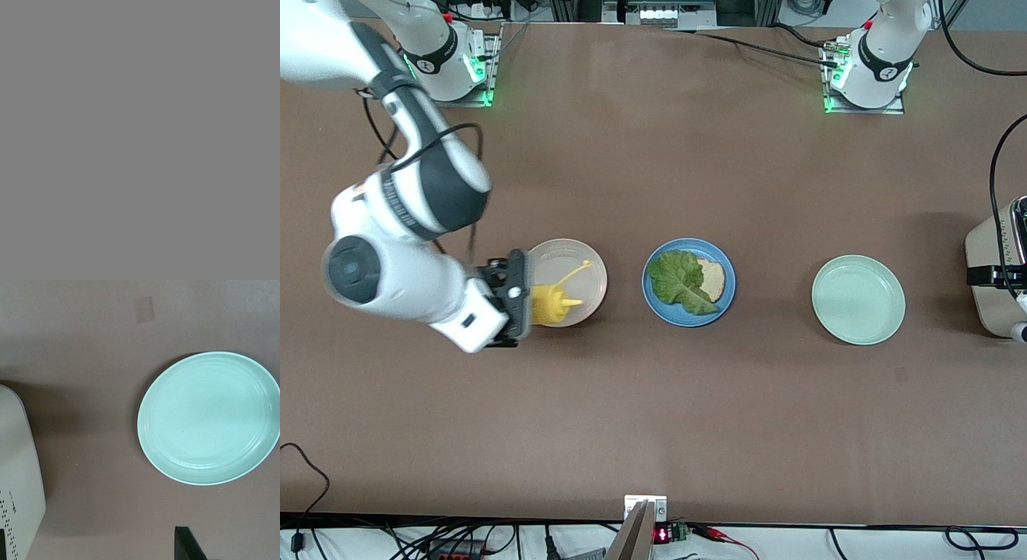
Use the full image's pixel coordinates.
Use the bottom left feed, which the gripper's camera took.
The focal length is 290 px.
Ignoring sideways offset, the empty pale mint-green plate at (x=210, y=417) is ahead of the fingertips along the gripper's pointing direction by 0.250 m.
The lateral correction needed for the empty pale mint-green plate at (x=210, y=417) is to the right.
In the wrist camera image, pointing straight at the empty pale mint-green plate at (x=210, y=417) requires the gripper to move up.
